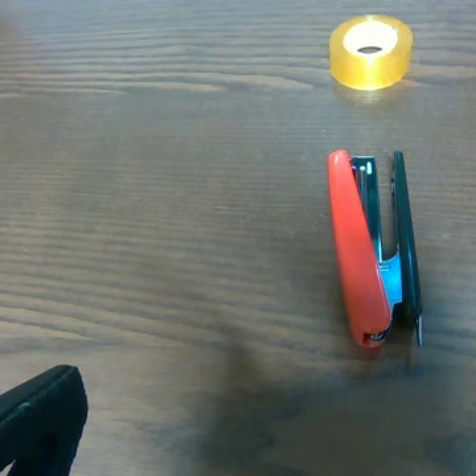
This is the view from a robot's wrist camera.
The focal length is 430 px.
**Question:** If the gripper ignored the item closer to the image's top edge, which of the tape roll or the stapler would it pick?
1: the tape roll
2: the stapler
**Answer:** 2

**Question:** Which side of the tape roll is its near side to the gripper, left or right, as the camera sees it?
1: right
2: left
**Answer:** 2

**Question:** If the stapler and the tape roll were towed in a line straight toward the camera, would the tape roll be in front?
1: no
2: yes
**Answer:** 1

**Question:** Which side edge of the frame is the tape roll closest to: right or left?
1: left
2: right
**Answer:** 2

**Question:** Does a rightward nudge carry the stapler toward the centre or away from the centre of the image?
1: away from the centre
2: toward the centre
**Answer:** 1

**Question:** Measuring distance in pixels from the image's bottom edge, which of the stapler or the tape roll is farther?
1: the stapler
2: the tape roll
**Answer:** 2

